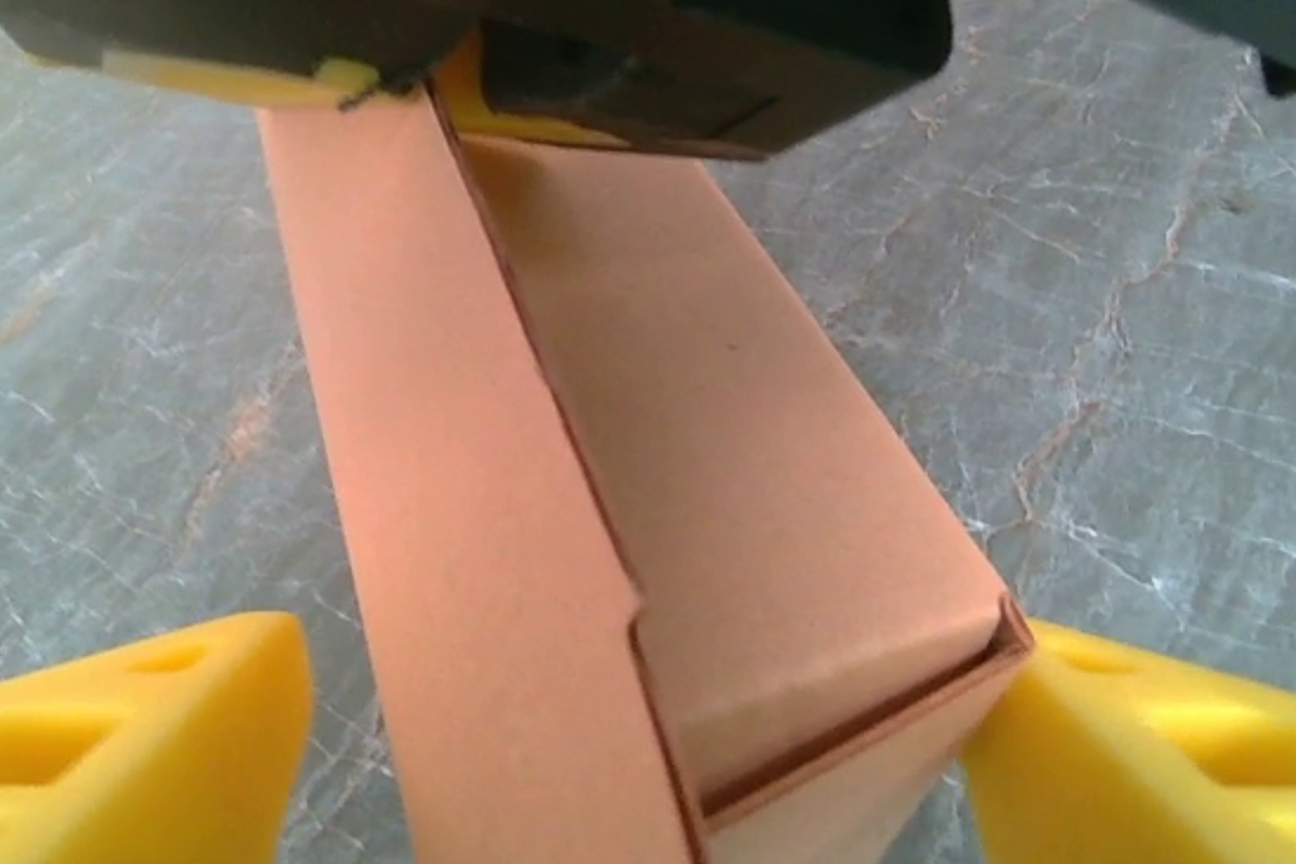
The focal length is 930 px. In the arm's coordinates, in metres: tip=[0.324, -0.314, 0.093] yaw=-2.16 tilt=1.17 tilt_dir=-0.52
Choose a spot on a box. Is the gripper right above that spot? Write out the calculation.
Box: at (688, 629)
Where the gripper would land: (715, 834)
Gap right in the picture ≈ 0.008 m (measured in the arm's xy plane; from this camera angle, the point appears left of the landing spot)
Gap up in the picture ≈ -0.004 m
Picture right, in the arm's axes = (cos(yaw), sin(yaw)) = (cos(-2.16), sin(-2.16)) = (-0.556, -0.831)
Picture up, in the arm's axes = (-sin(yaw), cos(yaw)) = (0.831, -0.556)
Move = gap right × picture right + gap up × picture up = 0.008 × (-0.556, -0.831) + (-0.004) × (0.831, -0.556) = (-0.008, -0.004) m
Target = tip + move = (0.324, -0.314) + (-0.008, -0.004) = (0.316, -0.318) m
Distance to move = √((-0.008)² + (-0.004)²) = 0.009 m
Lined up (within 0.02 m)? 0.009 < 0.02, so yes
